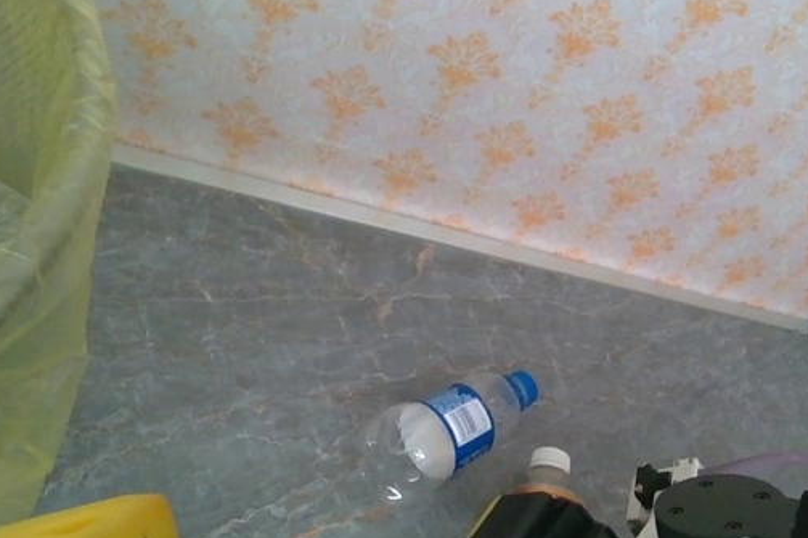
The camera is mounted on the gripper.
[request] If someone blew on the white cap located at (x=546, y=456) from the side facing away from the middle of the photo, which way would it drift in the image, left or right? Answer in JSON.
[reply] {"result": "left"}
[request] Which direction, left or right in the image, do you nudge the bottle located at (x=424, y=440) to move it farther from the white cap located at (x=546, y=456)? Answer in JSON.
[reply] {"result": "left"}
